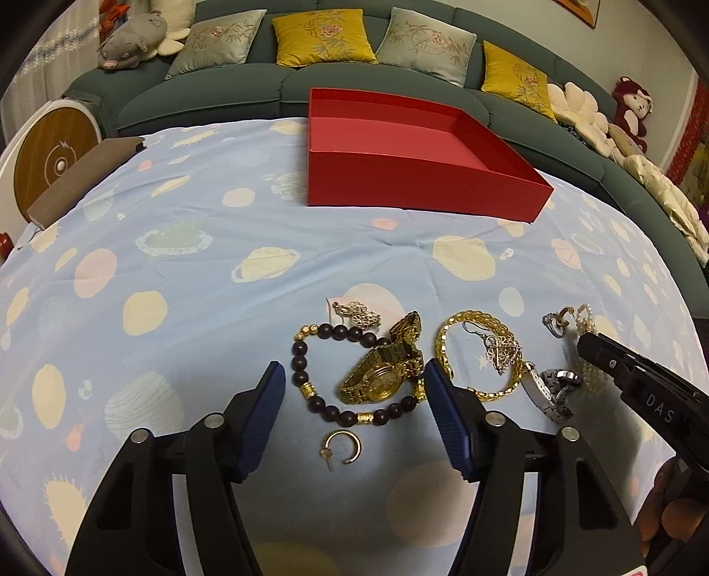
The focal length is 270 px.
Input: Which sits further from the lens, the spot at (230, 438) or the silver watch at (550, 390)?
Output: I think the silver watch at (550, 390).
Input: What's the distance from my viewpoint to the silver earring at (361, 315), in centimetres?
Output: It's roughly 15.6 cm from the lens.
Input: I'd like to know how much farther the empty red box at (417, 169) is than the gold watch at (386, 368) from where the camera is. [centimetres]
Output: Looks like 6.7 cm.
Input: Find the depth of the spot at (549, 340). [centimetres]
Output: Approximately 16.3 cm.
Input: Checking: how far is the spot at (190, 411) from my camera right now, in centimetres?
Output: That's 11.1 cm.
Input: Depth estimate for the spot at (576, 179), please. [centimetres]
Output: The camera is 81.9 cm from the spot at (576, 179).
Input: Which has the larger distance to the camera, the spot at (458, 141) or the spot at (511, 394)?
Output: That's the spot at (458, 141).
